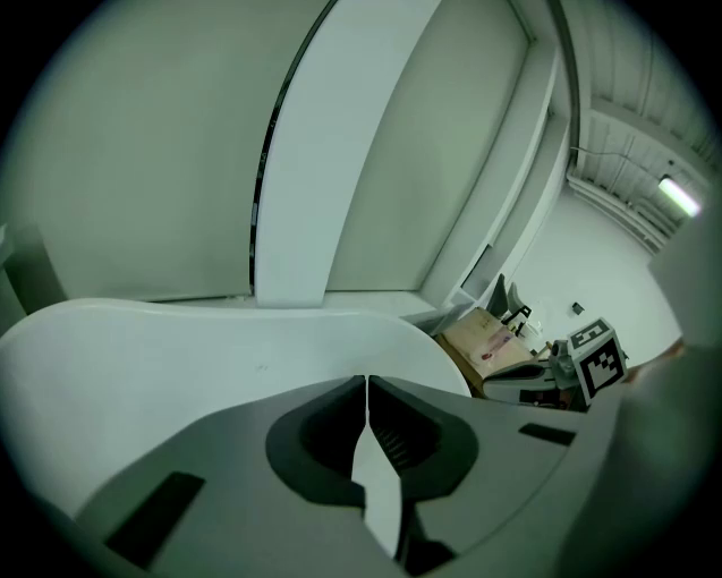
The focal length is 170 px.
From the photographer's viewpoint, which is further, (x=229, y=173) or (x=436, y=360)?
(x=436, y=360)

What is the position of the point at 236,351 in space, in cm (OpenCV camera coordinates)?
(-36.5, 18.4, 42.0)

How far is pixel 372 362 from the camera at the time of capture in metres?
0.700

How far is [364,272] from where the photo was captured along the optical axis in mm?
844

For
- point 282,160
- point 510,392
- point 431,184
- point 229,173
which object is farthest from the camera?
point 431,184

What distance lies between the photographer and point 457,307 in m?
1.376

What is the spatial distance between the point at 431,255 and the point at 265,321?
3.211 ft

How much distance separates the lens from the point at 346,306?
2.570 feet

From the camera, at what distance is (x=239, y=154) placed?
33.3 cm

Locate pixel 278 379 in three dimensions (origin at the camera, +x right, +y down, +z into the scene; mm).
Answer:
(-310, 337, 560)

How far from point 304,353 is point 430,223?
864 mm

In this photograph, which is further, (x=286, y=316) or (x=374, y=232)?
(x=374, y=232)

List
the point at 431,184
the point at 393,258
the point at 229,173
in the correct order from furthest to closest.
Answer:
the point at 393,258
the point at 431,184
the point at 229,173

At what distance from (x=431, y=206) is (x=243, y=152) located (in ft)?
2.640

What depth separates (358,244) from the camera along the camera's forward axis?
28.35 inches

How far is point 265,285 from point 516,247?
2.069m

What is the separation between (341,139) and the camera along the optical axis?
0.299m

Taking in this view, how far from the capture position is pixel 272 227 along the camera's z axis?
1.166ft

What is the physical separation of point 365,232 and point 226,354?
2.157ft

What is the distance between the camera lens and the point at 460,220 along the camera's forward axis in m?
0.924

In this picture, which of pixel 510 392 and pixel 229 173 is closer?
pixel 510 392

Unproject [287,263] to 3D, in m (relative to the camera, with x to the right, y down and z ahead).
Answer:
(-0.195, -0.068, 0.430)

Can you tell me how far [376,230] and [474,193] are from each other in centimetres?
69.7
